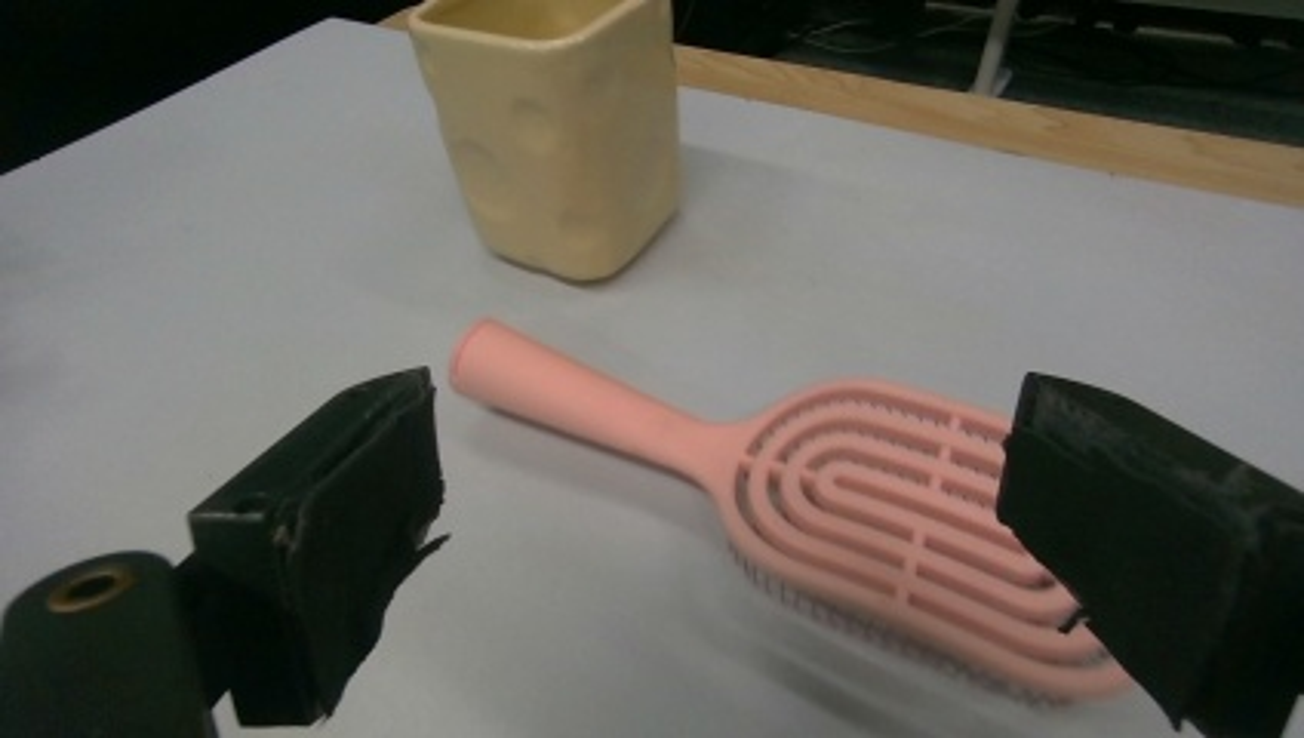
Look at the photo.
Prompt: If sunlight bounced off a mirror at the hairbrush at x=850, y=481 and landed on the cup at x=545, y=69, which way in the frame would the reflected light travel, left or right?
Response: left

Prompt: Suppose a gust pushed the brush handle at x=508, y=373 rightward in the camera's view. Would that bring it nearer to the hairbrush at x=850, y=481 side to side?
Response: yes

